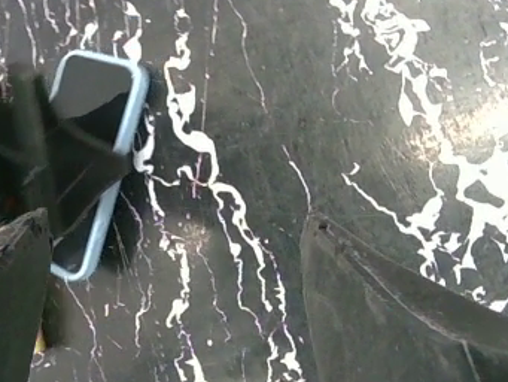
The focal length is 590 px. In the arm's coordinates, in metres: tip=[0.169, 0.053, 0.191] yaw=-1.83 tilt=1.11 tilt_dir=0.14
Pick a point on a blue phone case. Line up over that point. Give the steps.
Blue phone case: pixel (100, 223)
Spot straight below the gripper: (396, 223)
Error right in the image ≈ -0.188 m
Error up in the image ≈ -0.002 m
Image right, in the arm's axes = (cos(yaw), sin(yaw)) = (cos(-1.83), sin(-1.83)) = (-0.256, -0.967)
Image up, in the arm's axes = (-sin(yaw), cos(yaw)) = (0.967, -0.256)
Move = error right · image right + error up · image up = -0.188 · (-0.256, -0.967) + (-0.002) · (0.967, -0.256) = (0.046, 0.182) m
Target = tip + move = (0.169, 0.053) + (0.046, 0.182) = (0.215, 0.235) m
Distance to move = √(0.046² + 0.182²) = 0.188 m
Lined up before moving (within 0.02 m)? 0.188 ≥ 0.02, so no
